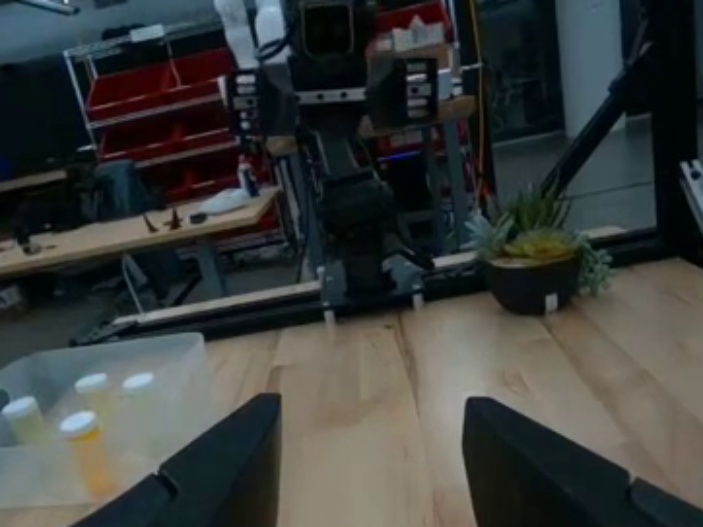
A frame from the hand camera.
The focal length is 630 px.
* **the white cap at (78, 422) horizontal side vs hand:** left
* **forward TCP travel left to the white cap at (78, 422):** 0.31 m
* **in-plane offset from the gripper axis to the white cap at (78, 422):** left 0.19 m, down 0.17 m
